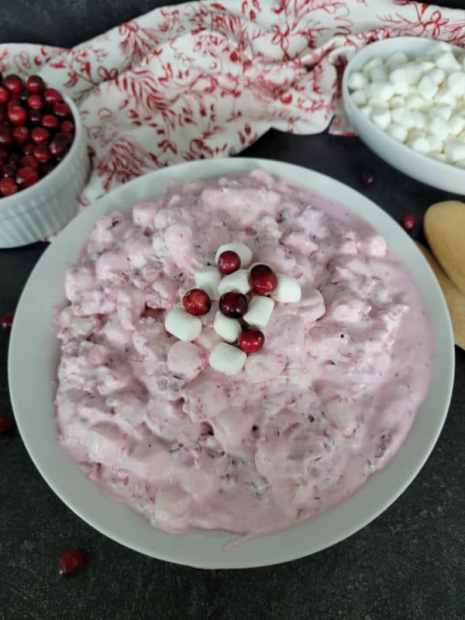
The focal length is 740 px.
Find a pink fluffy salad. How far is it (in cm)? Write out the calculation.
Location: (279, 390)
Opposite edges: (59, 399), (428, 322)
Size in the image = sqrt((428 - 59)^2 + (399 - 322)^2) = 377 px
Physical size: about 18.3 cm
Distance from the camera = focal length * physical size / size in the image = 740 * 18.3 / 377 = 35.9 cm
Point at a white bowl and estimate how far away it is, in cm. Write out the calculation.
Location: (201, 542)
Opposite edges: (8, 363), (442, 418)
Size in the image = sqrt((442 - 8)^2 + (418 - 363)^2) = 437 px
Physical size: about 21.1 cm
Distance from the camera = focal length * physical size / size in the image = 740 * 21.1 / 437 = 35.7 cm
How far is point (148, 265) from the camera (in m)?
0.384
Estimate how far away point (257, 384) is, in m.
0.353
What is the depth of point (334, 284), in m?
0.379
